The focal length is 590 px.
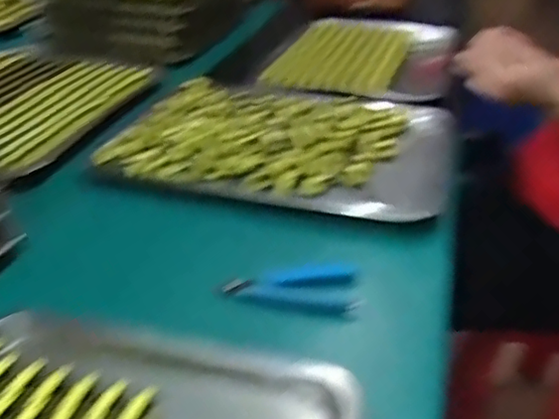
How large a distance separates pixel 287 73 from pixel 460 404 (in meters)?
0.809

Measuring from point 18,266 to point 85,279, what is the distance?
0.062 meters

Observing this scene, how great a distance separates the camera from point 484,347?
128.8 centimetres

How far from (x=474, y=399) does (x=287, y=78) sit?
31.98 inches

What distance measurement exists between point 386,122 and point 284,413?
504mm

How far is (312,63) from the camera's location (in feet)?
3.404

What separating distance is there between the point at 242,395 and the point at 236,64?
1.061 metres

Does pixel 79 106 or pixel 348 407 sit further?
pixel 79 106

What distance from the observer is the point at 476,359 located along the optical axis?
1297 millimetres

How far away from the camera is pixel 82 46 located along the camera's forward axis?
3.329 feet

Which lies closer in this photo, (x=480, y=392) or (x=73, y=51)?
(x=73, y=51)

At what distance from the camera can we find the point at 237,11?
4.430ft

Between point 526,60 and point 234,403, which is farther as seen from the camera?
point 526,60

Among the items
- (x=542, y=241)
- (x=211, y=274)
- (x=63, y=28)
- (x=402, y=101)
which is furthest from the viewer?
(x=542, y=241)

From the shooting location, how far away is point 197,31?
132.2cm

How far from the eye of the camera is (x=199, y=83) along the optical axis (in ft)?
2.738

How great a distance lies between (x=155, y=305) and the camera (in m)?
0.501

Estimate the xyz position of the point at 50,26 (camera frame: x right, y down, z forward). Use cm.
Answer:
(-40.1, -32.0, 103.8)

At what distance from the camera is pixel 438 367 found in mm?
437

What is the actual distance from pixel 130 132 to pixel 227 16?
73.6cm

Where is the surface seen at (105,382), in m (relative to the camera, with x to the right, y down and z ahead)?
(-0.115, 0.115, 0.392)

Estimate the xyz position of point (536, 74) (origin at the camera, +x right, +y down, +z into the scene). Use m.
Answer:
(0.330, -0.173, 0.762)

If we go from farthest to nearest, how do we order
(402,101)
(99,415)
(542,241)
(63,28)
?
(542,241), (63,28), (402,101), (99,415)
